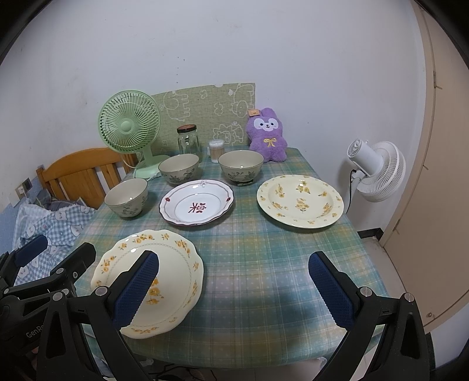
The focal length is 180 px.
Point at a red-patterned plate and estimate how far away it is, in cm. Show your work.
Location: (199, 201)
Opposite edges: (159, 208), (233, 196)
Span in pixels = √((233 − 159)² + (208 − 196)²) = 75 px
Actual span ≈ 17.3 cm
Distance = focal length × actual span ÷ span in pixels = 180 × 17.3 ÷ 75 = 41.5 cm
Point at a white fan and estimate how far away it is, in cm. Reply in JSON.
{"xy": [381, 163], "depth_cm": 54.5}
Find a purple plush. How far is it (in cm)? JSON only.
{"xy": [264, 129], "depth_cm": 59.1}
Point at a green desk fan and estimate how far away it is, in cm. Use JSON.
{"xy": [129, 118], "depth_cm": 43.2}
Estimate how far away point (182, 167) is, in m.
0.550
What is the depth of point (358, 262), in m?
0.268
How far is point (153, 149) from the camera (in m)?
0.740
